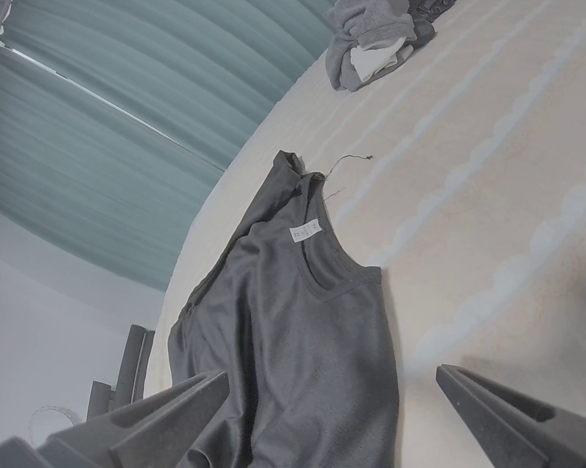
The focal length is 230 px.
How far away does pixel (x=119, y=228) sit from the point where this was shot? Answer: 1.86m
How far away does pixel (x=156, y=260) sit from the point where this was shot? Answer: 2.15m
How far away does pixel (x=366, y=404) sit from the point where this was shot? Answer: 0.10m
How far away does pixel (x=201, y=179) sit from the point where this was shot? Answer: 1.71m
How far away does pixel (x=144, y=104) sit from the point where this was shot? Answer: 1.32m
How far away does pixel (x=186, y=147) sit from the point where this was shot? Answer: 1.55m
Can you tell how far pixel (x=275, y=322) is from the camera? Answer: 0.21m
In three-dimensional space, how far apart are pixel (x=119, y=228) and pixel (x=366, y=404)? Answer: 2.41m
